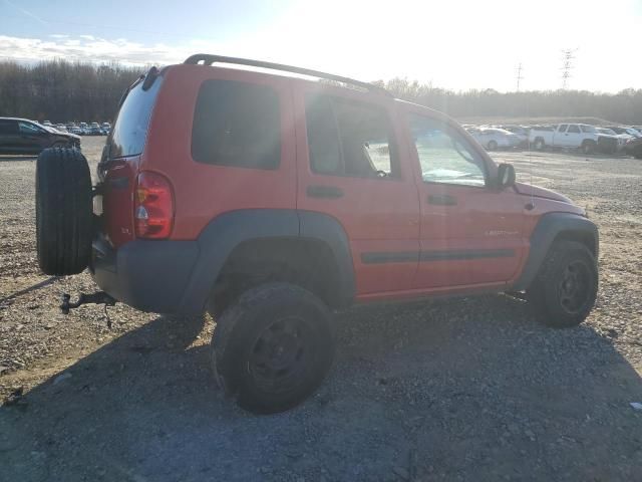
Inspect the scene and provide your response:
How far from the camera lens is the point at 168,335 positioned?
13.9 ft

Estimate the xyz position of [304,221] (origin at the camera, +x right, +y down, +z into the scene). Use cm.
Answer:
(-10, -12, 313)

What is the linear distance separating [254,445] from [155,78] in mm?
2235

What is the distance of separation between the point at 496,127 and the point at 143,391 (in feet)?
149

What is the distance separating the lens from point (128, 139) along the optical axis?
10.3 ft

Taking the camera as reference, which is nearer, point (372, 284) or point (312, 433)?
point (312, 433)

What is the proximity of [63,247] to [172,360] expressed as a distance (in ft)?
4.03

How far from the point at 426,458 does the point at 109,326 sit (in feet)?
9.03

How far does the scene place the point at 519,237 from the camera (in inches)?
170

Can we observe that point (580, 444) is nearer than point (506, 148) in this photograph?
Yes

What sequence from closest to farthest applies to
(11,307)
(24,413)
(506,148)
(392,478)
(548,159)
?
(392,478)
(24,413)
(11,307)
(548,159)
(506,148)

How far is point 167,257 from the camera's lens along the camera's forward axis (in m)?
2.79

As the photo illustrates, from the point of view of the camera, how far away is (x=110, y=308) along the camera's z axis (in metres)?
4.72

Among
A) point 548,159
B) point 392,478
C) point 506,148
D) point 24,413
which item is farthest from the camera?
point 506,148

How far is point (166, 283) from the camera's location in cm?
283

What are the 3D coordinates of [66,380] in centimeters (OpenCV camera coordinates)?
(-175, 95, 346)

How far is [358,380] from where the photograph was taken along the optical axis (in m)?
3.62

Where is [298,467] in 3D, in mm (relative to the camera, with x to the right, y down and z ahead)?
(-119, 1196, 2664)

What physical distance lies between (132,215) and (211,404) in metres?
1.32

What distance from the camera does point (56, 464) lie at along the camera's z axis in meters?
2.63

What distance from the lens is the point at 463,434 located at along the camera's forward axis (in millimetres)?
2996

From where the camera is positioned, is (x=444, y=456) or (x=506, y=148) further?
(x=506, y=148)

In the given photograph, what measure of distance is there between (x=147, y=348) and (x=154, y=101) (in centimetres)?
202
